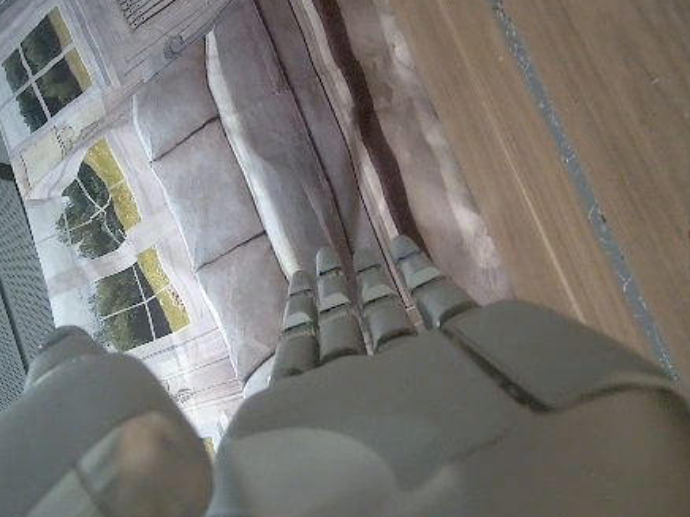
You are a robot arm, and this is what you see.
Which is closer: pixel [72, 163], pixel [580, 296]?
Answer:
Pixel [580, 296].
I want the depth gap: how far behind pixel [366, 32] is pixel [53, 239]? Roughly is fine. Spell it out.
Answer:
Four inches.
please estimate depth for pixel [261, 354]
Roughly is fine. Spell it out.
Answer:
Twenty-two inches.
Distance, pixel [72, 163] to pixel [580, 296]? Roughly is fine. Spell it out.
Answer:
Thirty-two inches.
Would pixel [219, 362] be more than 13 inches from the camera in this shot? Return a boolean.
Answer:
True
For the log: distance between pixel [53, 239] and pixel [219, 362]? Roughly is fine. Spell it out.
Answer:
Eighteen inches.
What is the Euclidean distance between pixel [366, 32] and pixel [325, 76]? Roughly is fine. Spell it out.
Answer:
Four inches.
